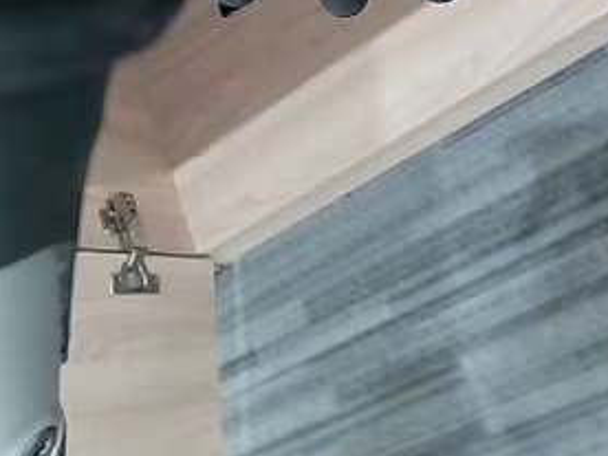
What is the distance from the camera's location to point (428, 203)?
700 millimetres

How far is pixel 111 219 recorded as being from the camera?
675 mm

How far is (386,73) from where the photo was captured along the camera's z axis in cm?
65.6

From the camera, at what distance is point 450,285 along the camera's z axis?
0.69 metres

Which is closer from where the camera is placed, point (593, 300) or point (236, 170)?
point (593, 300)

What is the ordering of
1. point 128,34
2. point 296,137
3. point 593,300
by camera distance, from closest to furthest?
point 128,34
point 593,300
point 296,137

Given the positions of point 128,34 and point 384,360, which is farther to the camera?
point 384,360

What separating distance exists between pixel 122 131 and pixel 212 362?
264 mm

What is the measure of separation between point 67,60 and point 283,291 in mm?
736

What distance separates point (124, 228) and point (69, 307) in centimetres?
63.9

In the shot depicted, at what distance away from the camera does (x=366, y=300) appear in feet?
2.39

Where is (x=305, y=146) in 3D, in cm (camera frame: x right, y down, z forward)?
(0.2, -8.3, 70.0)

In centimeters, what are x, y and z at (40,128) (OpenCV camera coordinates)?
(-1.9, -0.7, 5.0)

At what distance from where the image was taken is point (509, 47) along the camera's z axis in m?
0.60

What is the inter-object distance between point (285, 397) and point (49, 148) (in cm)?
74.2

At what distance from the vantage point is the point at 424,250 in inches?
27.58

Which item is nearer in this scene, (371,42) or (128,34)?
(128,34)

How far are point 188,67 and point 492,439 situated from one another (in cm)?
49.8

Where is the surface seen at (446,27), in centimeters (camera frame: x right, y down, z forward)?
(13.2, -18.5, 62.6)

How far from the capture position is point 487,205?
67.0 centimetres

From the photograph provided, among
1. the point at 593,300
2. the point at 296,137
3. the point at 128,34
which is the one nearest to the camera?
the point at 128,34

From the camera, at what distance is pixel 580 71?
631 millimetres
